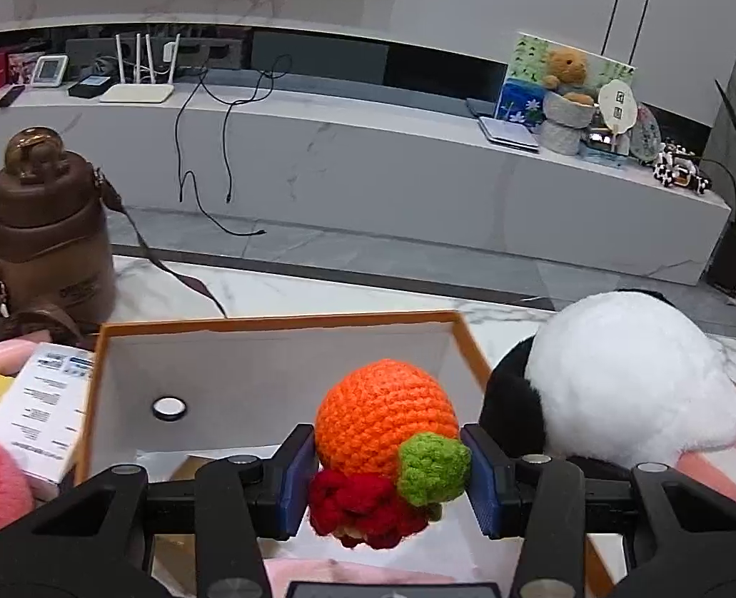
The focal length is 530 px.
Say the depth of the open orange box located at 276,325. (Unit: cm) 29.7 centimetres
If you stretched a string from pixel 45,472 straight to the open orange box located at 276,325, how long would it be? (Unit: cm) 17.5 centimetres
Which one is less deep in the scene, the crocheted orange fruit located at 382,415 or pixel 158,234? The crocheted orange fruit located at 382,415
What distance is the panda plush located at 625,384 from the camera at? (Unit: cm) 14.4 centimetres
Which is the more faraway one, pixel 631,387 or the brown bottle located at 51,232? The brown bottle located at 51,232
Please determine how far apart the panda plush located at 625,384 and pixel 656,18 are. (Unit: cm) 163.7 centimetres
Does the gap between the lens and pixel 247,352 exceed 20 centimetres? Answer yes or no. Yes
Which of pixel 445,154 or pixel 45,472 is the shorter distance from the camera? Pixel 45,472
